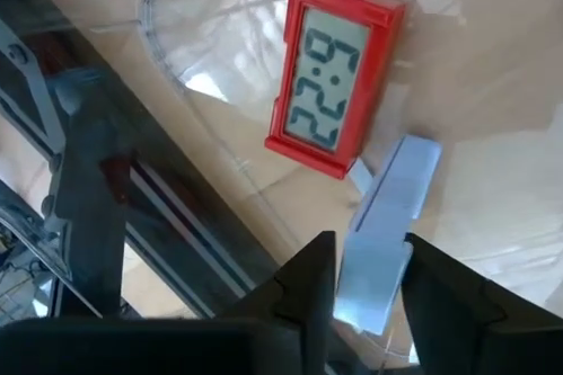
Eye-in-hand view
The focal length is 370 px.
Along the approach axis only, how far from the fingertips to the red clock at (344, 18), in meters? 0.027 m
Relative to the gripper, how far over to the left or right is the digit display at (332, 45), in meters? left 0.010 m
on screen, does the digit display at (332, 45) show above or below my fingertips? above
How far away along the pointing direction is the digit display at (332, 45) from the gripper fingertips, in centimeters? 3.0 cm
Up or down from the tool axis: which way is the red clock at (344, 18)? up
